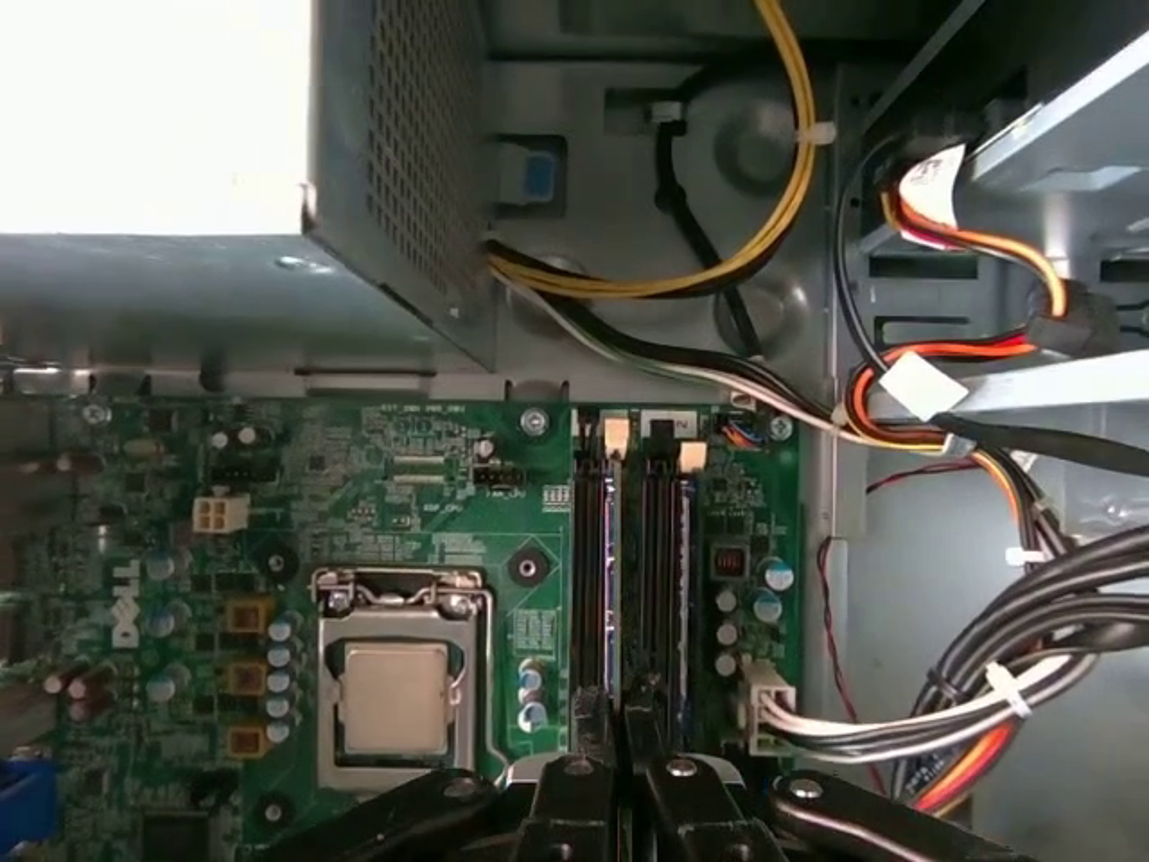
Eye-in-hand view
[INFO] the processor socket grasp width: 0.03 metres.
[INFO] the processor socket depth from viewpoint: 0.21 metres.
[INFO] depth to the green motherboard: 0.21 metres.
